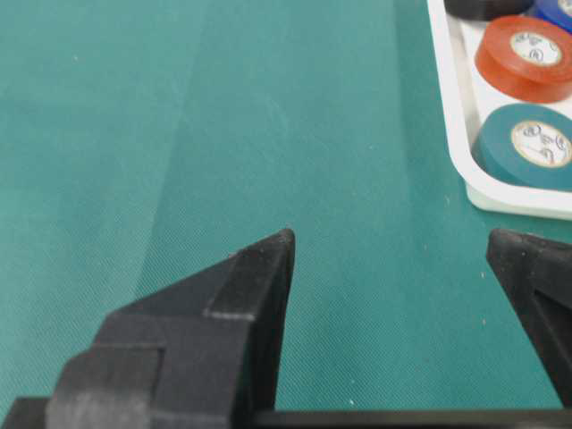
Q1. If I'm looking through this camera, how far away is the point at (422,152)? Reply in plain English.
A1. About 0.357m.

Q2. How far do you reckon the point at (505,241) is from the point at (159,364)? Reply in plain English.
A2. Roughly 0.108m in a straight line.

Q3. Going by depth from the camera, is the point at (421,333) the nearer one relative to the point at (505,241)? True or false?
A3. false

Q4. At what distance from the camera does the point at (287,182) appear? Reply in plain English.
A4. Maybe 0.332m.

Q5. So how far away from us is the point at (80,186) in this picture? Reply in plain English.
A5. About 0.315m.

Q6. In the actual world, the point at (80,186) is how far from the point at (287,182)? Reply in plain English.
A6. Around 0.113m, point to point.

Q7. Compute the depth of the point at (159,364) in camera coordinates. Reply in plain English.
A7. Its depth is about 0.078m.

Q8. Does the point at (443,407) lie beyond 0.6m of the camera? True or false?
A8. false

